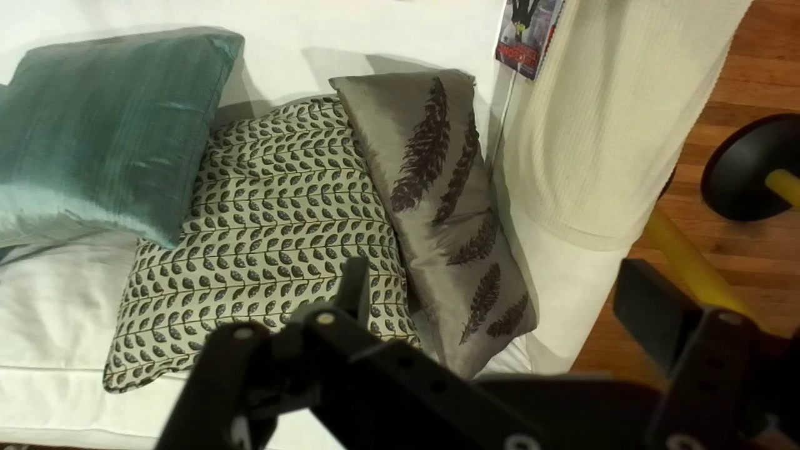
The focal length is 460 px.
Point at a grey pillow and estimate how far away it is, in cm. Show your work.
Position in the image: (431, 240)
Edge pixels: (399, 73), (503, 349)
Size in the image = √((503 − 399)² + (349 − 73)²) = 295 px
Real size ≈ 46.5 cm
Distance = focal length × real size / size in the image = 460 × 46.5 / 295 = 72.5 cm
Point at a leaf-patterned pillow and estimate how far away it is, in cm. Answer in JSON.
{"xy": [269, 206], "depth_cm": 65.2}
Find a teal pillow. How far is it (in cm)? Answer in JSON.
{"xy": [113, 132], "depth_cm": 57.7}
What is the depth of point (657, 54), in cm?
60.9
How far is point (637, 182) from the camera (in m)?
0.695
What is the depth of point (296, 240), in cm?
63.4
